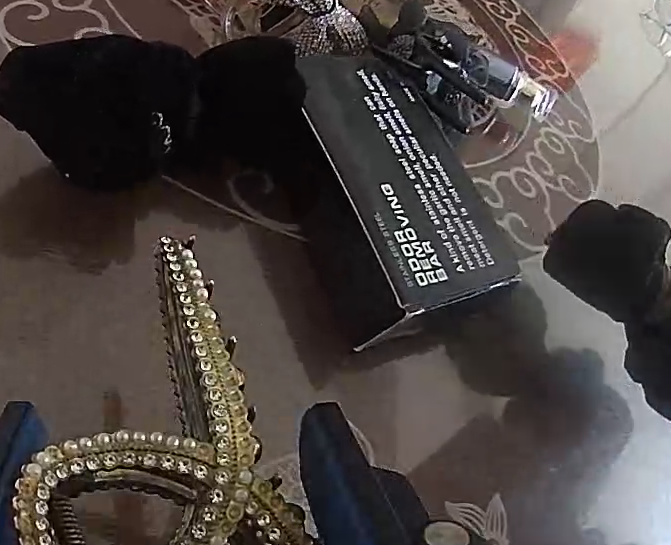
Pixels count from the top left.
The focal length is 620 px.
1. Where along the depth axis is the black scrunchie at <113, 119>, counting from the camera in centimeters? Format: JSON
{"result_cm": 17.0}
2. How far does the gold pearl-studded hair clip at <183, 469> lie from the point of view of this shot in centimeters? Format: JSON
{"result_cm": 10.3}
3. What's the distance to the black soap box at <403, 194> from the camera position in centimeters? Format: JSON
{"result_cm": 20.5}
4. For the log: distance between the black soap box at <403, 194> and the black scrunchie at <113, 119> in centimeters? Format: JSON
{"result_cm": 9.6}
